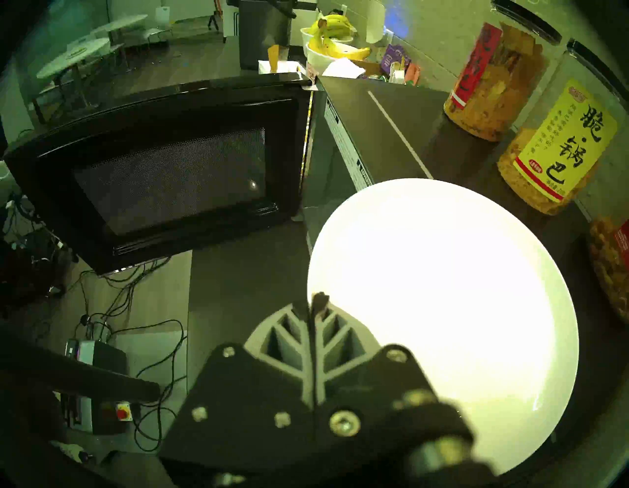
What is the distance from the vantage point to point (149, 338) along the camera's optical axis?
103.2 cm

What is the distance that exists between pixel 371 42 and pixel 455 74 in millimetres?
371

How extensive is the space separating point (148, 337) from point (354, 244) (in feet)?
4.171

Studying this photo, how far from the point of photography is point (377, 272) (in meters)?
0.177

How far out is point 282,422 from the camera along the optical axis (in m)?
0.052

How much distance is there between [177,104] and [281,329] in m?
0.293

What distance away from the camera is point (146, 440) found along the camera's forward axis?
0.781 m

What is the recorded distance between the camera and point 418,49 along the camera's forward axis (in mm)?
582

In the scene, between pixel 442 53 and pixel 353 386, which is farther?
pixel 442 53

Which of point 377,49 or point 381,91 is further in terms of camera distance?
point 377,49

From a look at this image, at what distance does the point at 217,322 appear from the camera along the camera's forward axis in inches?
15.92

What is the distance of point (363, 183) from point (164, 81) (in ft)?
12.123

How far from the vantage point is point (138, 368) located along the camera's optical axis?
0.948 meters

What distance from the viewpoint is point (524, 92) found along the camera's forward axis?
22.3 cm

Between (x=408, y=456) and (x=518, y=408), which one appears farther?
(x=518, y=408)

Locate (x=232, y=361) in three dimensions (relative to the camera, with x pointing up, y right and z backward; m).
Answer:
(-0.039, -0.025, -0.073)

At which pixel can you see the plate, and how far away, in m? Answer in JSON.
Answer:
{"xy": [443, 289], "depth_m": 0.178}

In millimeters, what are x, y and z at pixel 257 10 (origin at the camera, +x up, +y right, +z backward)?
(933, -220, -822)
